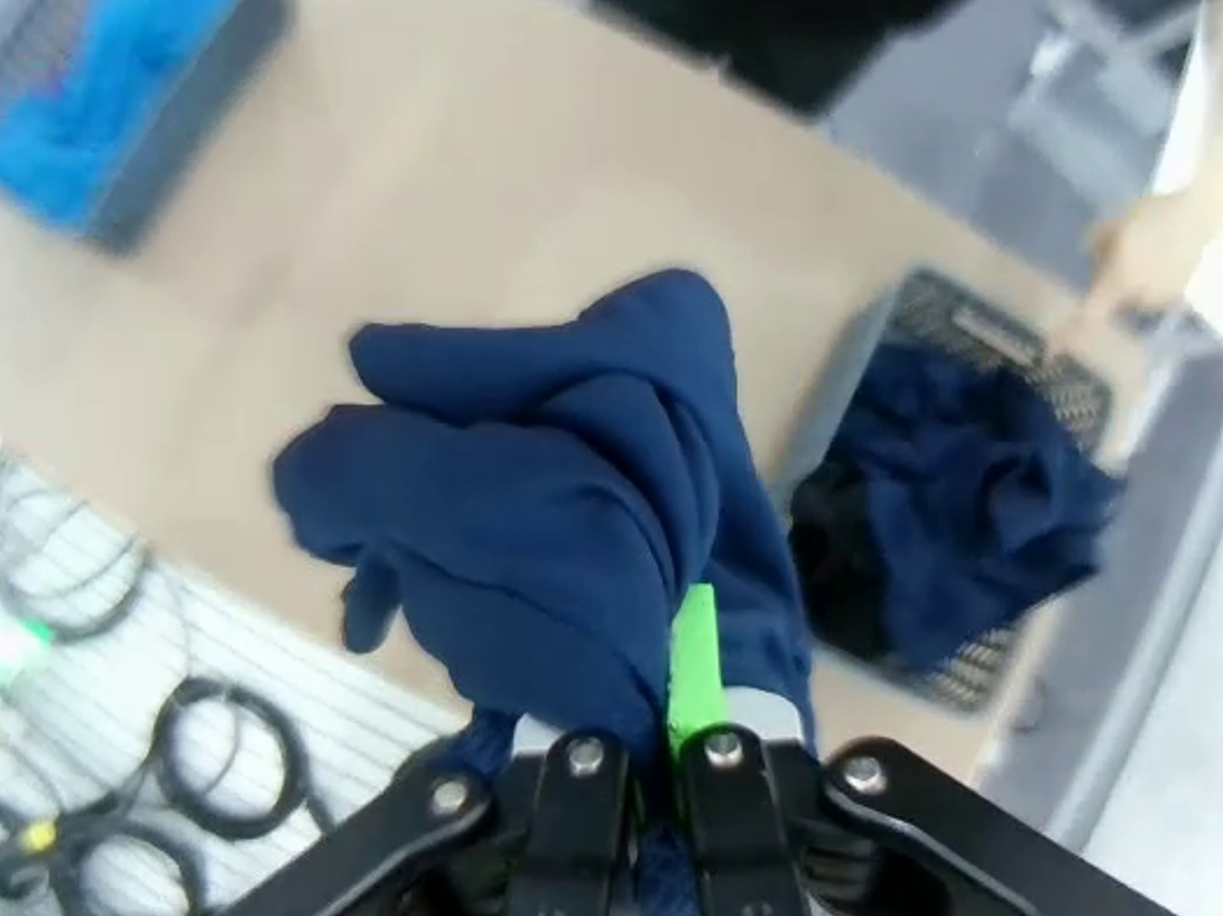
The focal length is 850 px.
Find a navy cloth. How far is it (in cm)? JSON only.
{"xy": [952, 510], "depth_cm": 57.1}
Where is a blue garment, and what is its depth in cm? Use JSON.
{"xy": [54, 149], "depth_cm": 54.6}
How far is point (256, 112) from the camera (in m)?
0.652
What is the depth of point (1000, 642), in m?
0.640
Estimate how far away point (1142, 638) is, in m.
1.776
